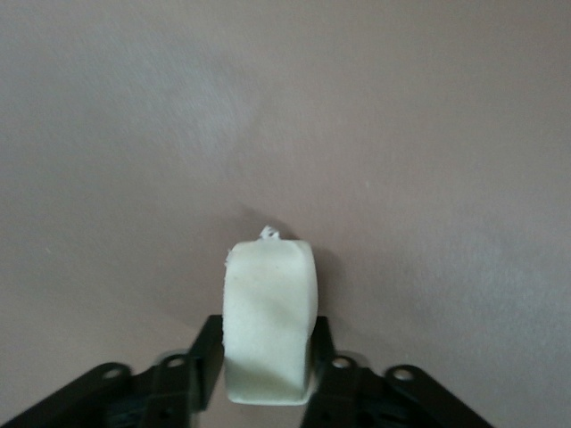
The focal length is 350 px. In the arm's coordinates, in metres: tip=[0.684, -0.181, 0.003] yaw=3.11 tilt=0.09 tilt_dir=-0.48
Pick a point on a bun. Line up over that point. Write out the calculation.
Bun: at (269, 322)
Going straight down, the gripper lands at: (266, 348)
Error right in the picture ≈ 0.006 m
Error up in the picture ≈ 0.023 m
Picture right, in the arm's axes = (cos(yaw), sin(yaw)) = (cos(3.11), sin(3.11)) = (-1.000, 0.032)
Picture up, in the arm's axes = (-sin(yaw), cos(yaw)) = (-0.032, -1.000)
Move = error right × picture right + error up × picture up = 0.006 × (-1.000, 0.032) + 0.023 × (-0.032, -1.000) = (-0.007, -0.023) m
Goal = tip + move = (0.684, -0.181) + (-0.007, -0.023) = (0.677, -0.204) m
Length of the move = √((-0.007)² + (-0.023)²) = 0.024 m
Lined up before the move (within 0.02 m)? 0.024 ≥ 0.02, so no
